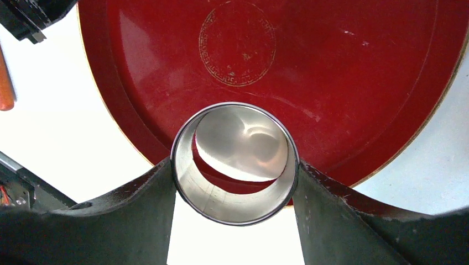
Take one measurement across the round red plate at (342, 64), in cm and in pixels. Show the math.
Real size ≈ 28.9 cm
Edges: (101, 92), (443, 92)
Apparent size = 443 − 101 = 342 px
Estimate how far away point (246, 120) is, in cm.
13.9
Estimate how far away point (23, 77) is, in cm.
32.1
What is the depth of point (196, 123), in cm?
13.8
